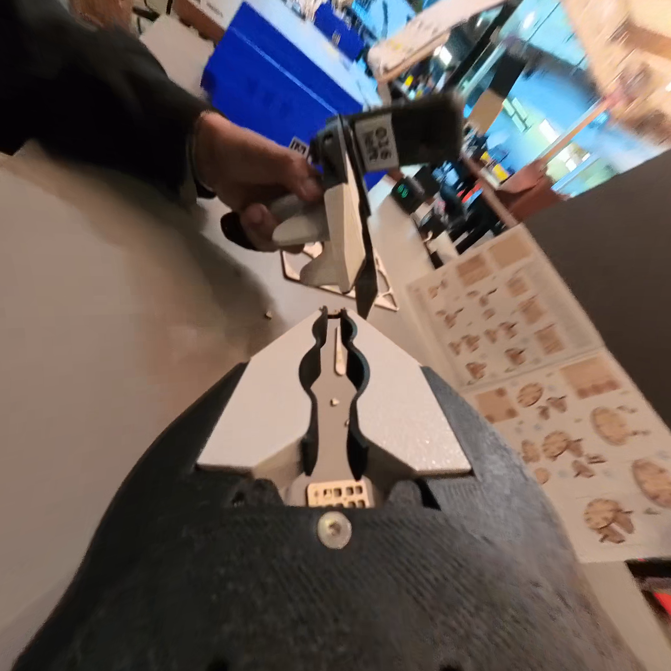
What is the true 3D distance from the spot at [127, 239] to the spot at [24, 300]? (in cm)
About 8.3 centimetres apart.
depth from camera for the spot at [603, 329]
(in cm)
The spot at [603, 329] sits about 32.7 centimetres away.
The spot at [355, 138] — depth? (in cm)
The depth is 23.4 centimetres.
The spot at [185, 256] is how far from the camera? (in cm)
Around 24.7 centimetres.
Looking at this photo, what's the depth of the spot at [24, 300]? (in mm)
About 164 millimetres from the camera.
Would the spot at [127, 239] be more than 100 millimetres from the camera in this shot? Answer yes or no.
yes
